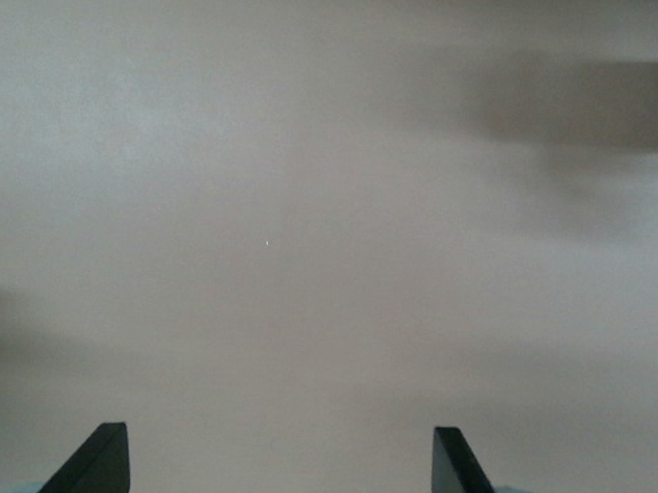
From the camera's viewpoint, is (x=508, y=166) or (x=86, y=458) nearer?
(x=86, y=458)

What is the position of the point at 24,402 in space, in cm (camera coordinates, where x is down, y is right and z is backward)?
(18.6, -36.2, -60.3)

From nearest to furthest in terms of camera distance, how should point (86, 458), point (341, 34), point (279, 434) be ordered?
point (86, 458) < point (341, 34) < point (279, 434)

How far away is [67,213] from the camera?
585 mm

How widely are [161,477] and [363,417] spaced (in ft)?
0.829

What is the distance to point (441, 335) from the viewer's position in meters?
0.595

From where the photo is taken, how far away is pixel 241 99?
1.883ft

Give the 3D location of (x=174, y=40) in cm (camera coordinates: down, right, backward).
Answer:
(-22.7, -17.0, -56.9)

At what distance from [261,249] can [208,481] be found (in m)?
0.286

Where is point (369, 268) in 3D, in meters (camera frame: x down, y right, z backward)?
(0.025, 0.045, -0.589)

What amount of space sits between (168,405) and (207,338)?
94mm

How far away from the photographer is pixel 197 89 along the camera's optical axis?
1.880 ft

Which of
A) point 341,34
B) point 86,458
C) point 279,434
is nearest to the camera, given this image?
point 86,458

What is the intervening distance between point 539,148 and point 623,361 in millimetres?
264

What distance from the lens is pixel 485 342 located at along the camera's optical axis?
595mm

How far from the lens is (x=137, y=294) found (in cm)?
59.2

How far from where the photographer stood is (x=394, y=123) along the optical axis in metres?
0.576

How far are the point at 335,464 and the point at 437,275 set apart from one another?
253 mm

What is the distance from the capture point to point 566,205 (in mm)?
582

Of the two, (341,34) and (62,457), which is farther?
(62,457)

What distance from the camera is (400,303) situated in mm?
592

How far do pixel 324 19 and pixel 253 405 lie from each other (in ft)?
1.454
